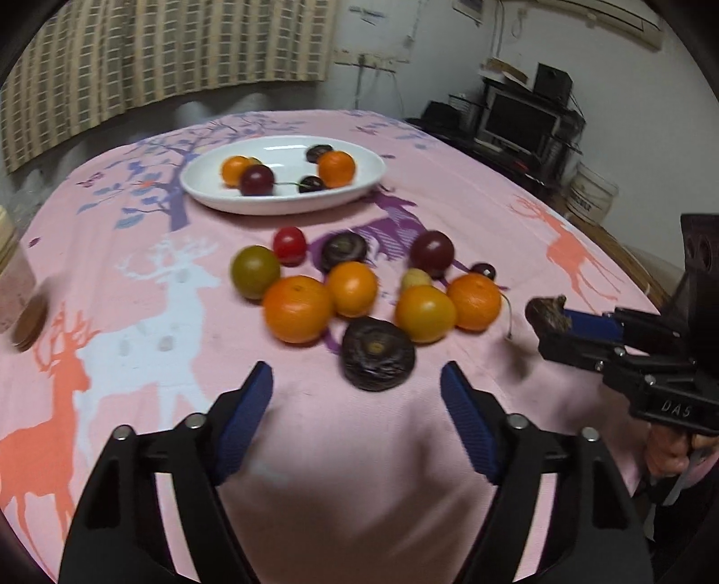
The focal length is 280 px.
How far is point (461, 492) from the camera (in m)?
0.112
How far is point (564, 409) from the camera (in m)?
0.145
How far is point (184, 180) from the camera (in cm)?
24.5
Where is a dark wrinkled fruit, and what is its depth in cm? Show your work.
Pixel: (378, 356)
Edges: (341, 346), (414, 366)
Size in pixels = sqrt((414 - 341)**2 + (366 - 346)**2) = 76 px
Physical size ~ 4.2 cm
Depth = focal length * physical size / size in pixels = 280 * 4.2 / 76 = 15.5 cm
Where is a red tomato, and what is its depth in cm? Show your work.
Pixel: (288, 244)
Edges: (290, 227), (290, 266)
Size in pixels = 266 - 227 = 39 px
Physical size ~ 3.1 cm
Depth = focal length * physical size / size in pixels = 280 * 3.1 / 39 = 22.3 cm
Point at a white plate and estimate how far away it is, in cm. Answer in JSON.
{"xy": [283, 152], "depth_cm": 38.0}
